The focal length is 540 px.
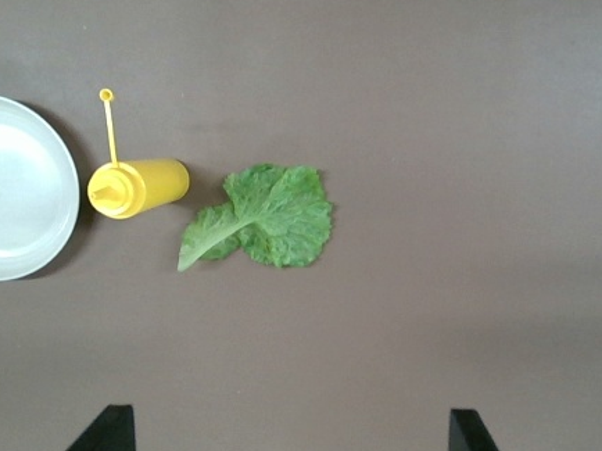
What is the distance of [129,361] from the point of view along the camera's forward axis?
2.049 ft

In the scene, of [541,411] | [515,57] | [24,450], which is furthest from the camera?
[24,450]

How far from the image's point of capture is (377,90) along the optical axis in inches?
22.13

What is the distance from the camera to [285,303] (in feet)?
1.974

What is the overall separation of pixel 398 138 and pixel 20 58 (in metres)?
0.412

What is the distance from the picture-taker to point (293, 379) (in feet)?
2.011

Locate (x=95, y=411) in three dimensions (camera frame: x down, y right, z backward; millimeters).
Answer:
(216, -239, -636)

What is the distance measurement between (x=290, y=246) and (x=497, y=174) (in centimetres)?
23.5

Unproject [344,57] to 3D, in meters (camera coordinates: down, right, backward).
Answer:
(-0.176, 0.046, -0.560)

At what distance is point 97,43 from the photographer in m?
0.576

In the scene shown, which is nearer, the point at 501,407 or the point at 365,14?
the point at 365,14

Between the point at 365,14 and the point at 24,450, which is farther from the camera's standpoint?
the point at 24,450

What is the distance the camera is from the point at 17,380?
638 mm

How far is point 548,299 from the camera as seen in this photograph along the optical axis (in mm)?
579

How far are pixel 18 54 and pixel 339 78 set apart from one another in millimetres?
342

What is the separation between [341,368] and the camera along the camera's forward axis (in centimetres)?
60.7

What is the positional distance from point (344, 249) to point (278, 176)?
0.350 ft

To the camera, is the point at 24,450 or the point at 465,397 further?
the point at 24,450

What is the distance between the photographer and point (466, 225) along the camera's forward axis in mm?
574

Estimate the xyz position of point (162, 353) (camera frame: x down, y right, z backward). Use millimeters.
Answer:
(145, -156, -620)

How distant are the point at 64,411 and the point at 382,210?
0.436m

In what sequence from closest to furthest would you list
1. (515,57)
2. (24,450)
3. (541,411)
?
(515,57), (541,411), (24,450)

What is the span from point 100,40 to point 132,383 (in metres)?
0.381
